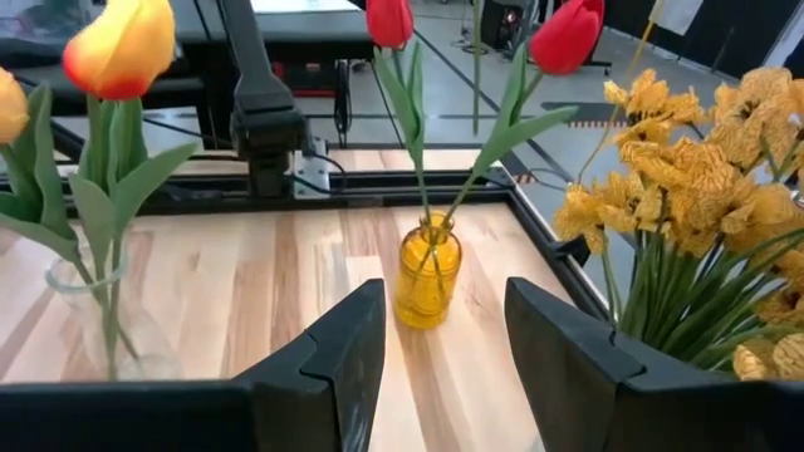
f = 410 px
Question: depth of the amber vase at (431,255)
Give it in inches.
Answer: Maybe 16.3 inches.

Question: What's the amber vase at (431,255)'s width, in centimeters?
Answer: Close to 6.1 centimeters.

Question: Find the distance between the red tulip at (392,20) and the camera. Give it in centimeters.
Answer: Estimated at 27.3 centimeters.

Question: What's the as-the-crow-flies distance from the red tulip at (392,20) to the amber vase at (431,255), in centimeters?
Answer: I'd say 22.3 centimeters.

